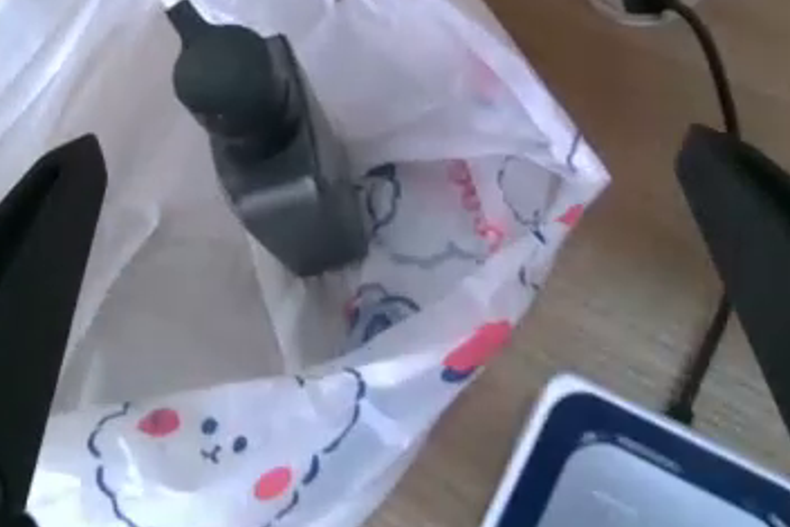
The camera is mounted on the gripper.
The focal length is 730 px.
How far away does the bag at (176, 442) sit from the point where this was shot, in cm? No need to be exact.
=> 24
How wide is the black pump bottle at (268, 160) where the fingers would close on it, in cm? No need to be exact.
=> 4
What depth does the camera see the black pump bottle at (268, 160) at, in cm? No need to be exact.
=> 24
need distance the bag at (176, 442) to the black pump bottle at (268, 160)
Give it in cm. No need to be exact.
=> 10
